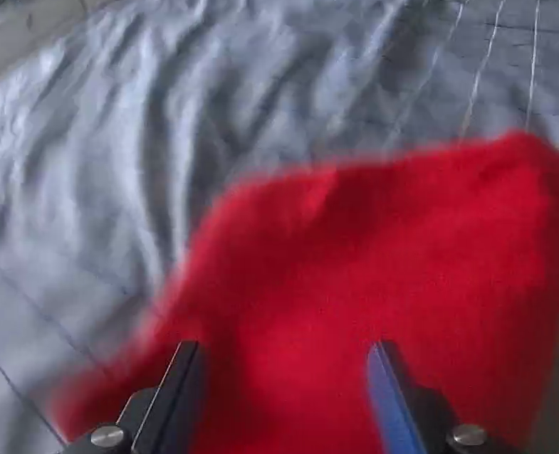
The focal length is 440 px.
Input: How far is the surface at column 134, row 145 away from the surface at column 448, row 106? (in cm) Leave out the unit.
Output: 27.5
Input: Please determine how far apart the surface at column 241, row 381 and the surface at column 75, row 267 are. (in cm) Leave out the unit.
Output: 17.3
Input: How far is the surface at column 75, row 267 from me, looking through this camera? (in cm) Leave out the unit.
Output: 29.3
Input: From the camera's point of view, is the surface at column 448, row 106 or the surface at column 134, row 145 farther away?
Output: surface at column 134, row 145
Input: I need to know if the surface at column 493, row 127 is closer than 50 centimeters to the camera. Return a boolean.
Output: true
